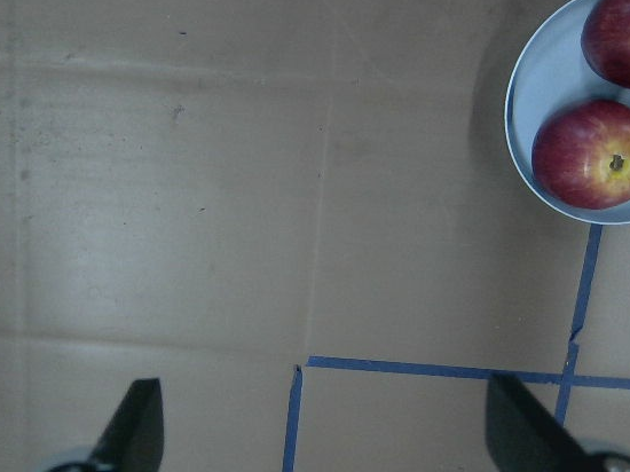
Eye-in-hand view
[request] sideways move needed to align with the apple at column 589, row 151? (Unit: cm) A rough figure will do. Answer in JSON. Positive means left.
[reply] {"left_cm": -20}
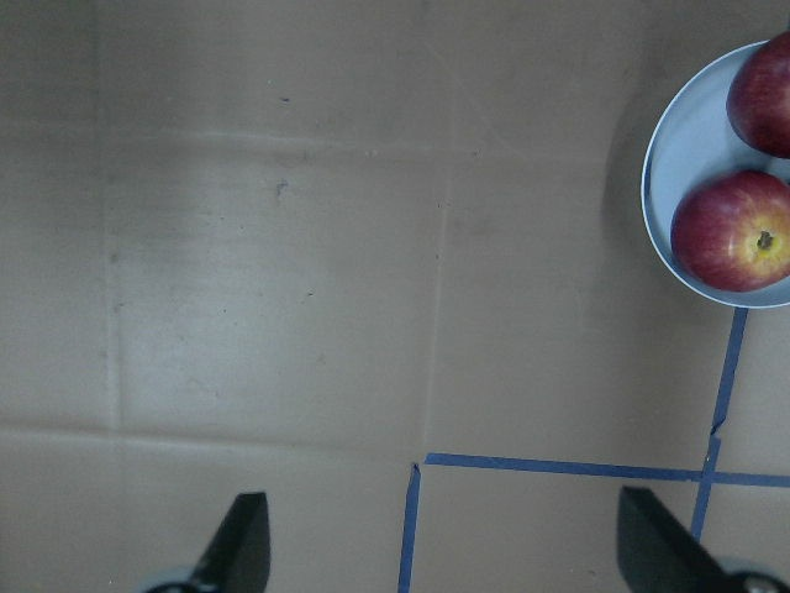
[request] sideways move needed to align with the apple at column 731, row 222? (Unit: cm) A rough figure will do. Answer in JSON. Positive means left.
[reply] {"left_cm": -19}
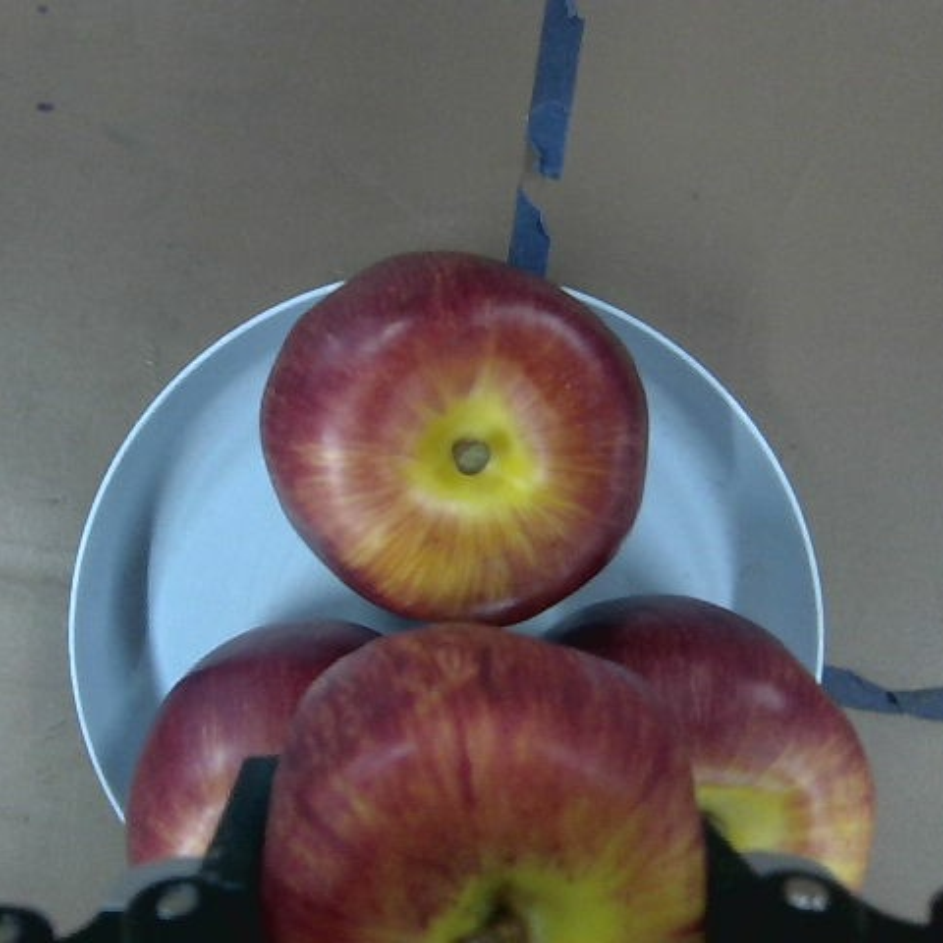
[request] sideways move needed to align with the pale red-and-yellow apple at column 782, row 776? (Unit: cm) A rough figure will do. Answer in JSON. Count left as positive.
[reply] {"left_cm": -6}
